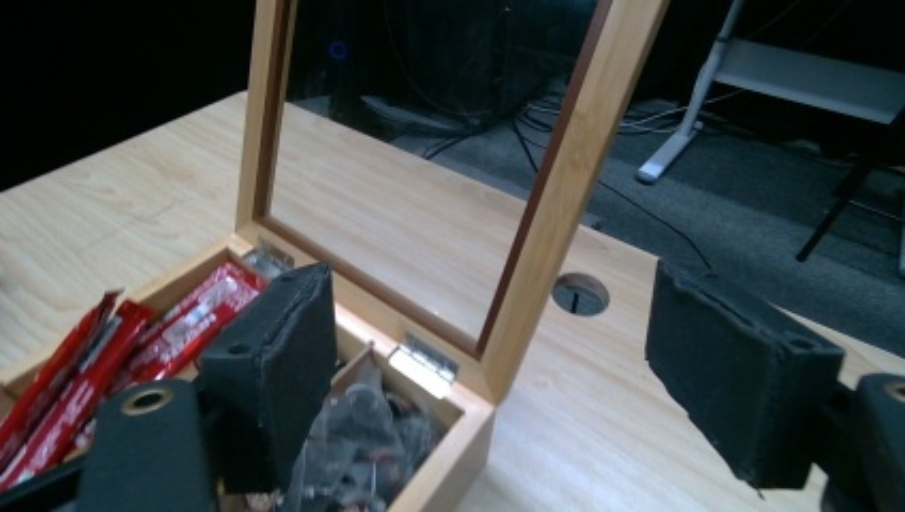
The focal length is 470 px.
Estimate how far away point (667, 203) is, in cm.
155.6
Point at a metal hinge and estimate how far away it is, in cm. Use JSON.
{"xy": [432, 370], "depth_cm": 25.9}
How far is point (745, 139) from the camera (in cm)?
186.0
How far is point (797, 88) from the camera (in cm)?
154.4
